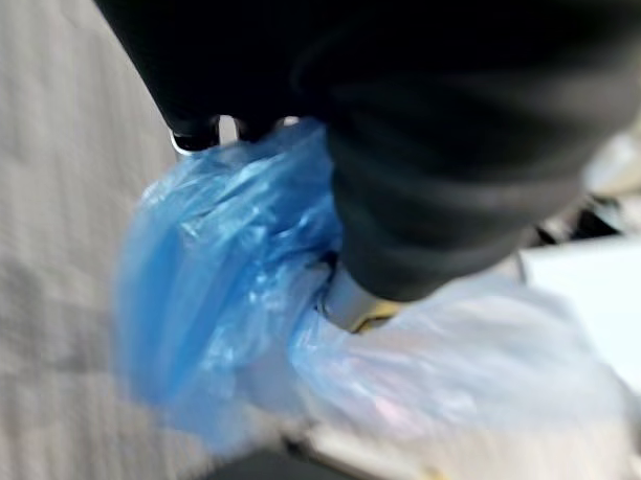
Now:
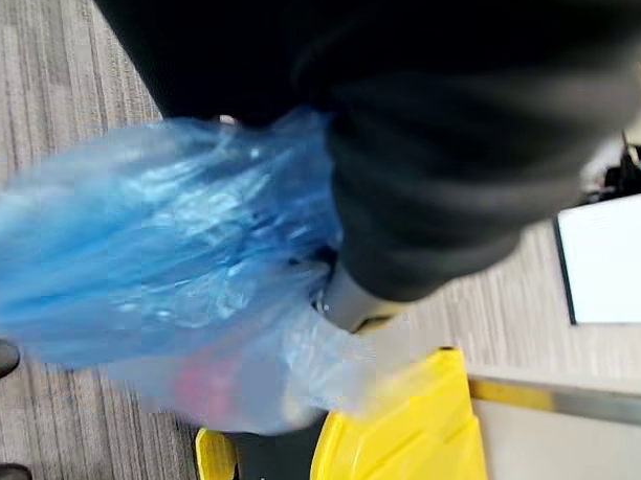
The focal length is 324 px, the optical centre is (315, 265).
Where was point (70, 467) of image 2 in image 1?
out of view
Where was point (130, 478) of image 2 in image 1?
out of view
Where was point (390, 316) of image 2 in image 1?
on the gripper
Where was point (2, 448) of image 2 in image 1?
out of view
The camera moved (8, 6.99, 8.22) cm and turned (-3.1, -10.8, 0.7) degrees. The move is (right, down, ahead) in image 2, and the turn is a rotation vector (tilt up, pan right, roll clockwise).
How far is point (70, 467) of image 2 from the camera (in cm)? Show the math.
Match in image 1: out of view, so can't triangulate
Depth by eye ≈ 51.0 cm
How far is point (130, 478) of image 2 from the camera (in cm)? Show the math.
Match in image 1: out of view, so can't triangulate
Depth by eye ≈ 54.9 cm
